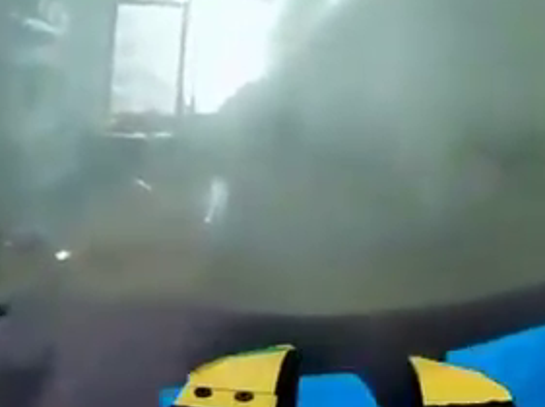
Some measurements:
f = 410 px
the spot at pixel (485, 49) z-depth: 39.4 cm
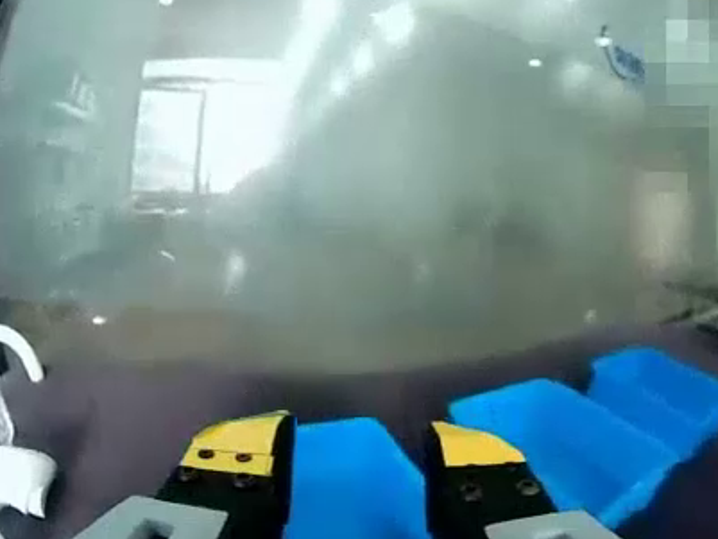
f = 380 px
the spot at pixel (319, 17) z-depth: 36.8 cm
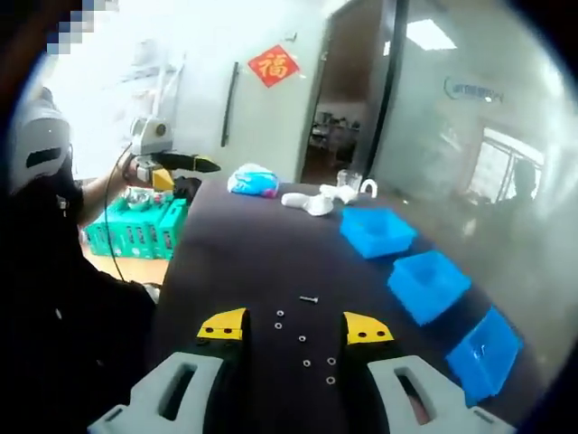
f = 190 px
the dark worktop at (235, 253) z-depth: 31.1 cm
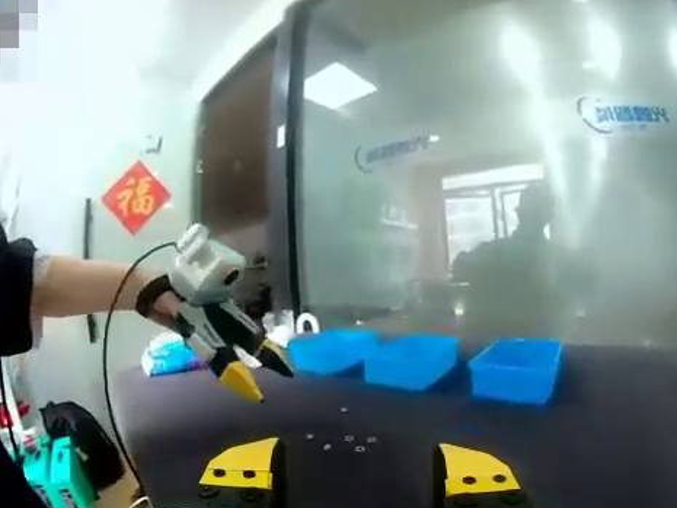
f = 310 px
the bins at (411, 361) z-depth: 41.5 cm
